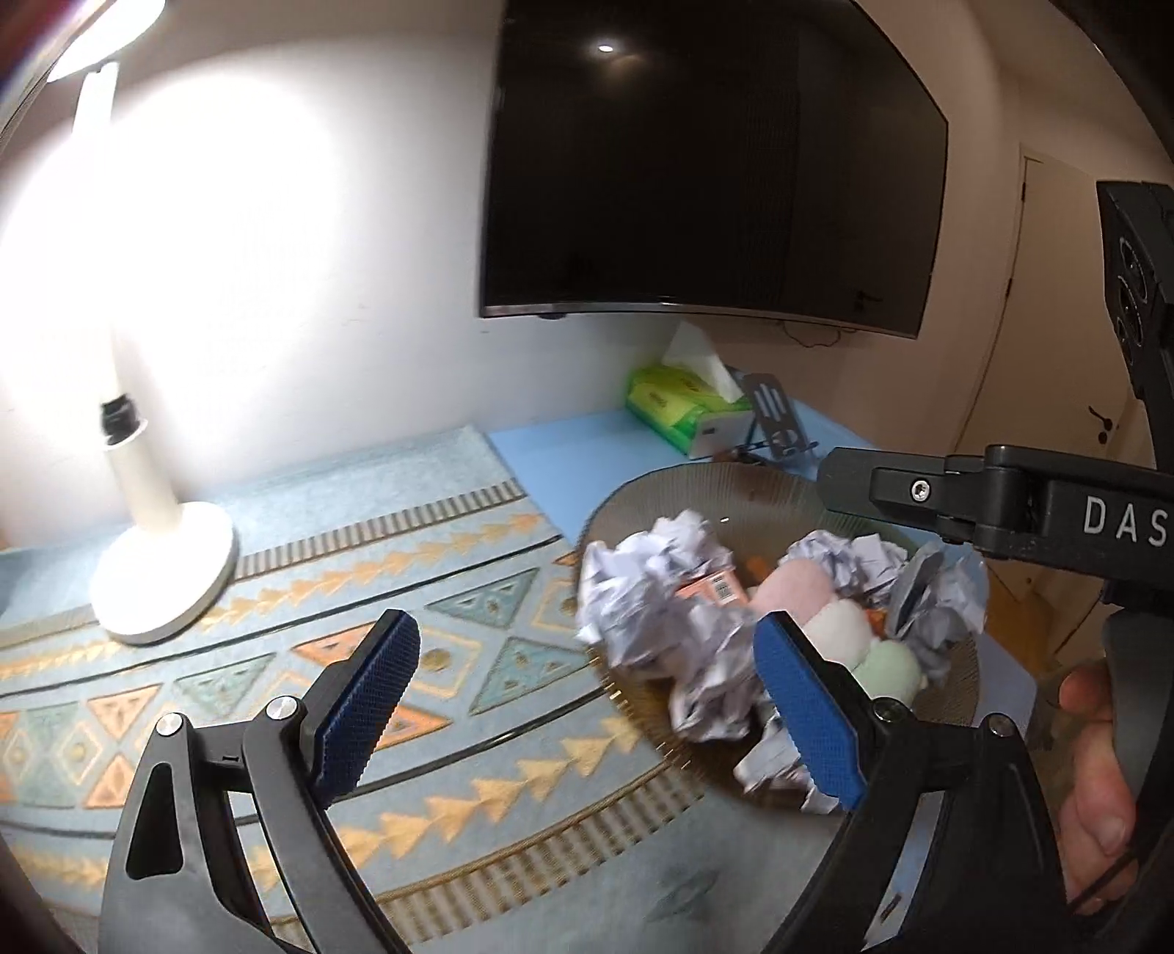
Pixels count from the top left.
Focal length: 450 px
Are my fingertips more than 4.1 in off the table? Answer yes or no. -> Yes
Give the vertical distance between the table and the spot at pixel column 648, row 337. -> ~3.7 in
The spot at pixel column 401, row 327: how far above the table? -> ~5.0 in
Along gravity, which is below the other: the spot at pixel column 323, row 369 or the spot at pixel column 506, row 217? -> The spot at pixel column 323, row 369
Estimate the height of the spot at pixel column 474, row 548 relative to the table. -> ~0.0 in
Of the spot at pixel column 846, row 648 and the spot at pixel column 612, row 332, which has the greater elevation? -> The spot at pixel column 612, row 332
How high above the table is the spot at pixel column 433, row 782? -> ~0.0 in
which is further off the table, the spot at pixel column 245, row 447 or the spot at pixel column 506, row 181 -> The spot at pixel column 506, row 181
